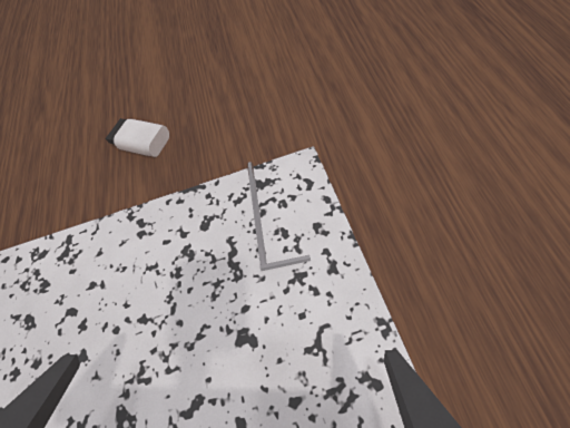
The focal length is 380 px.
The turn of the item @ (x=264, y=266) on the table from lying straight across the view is 81 degrees.
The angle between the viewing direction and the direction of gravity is 32 degrees.
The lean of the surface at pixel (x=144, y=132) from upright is 90 degrees.
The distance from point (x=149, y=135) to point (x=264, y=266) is 13.4 centimetres.
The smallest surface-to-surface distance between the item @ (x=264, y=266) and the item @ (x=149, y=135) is 7.1 centimetres.
